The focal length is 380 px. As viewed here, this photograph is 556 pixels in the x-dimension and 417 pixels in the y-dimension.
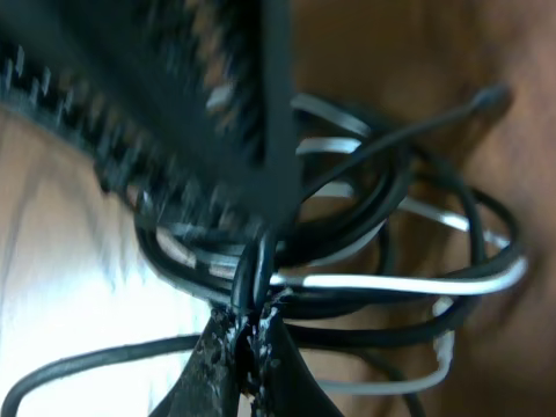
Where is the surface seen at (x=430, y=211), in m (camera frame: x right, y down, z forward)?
(0.066, 0.001, 0.171)

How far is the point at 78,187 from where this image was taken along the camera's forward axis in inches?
7.93

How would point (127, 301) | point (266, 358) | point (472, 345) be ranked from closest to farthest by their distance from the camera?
1. point (266, 358)
2. point (472, 345)
3. point (127, 301)

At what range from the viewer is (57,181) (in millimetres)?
205

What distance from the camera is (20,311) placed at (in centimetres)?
18.9

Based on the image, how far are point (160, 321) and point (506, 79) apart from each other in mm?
196

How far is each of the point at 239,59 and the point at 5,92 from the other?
5.2 centimetres

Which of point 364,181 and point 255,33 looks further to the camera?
point 364,181

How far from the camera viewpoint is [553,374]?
0.151m

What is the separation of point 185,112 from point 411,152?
0.413 feet

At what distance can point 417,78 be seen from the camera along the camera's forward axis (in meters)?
0.187

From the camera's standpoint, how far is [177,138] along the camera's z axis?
0.224 feet

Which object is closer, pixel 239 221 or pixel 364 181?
pixel 239 221

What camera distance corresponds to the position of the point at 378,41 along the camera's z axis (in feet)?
0.640

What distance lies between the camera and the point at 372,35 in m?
0.196

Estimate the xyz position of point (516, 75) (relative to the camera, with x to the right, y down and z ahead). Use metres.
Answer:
(0.107, -0.060, 0.181)

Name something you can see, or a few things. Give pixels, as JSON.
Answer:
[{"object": "white cord", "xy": [403, 282]}]

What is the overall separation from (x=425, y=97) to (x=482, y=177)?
45mm
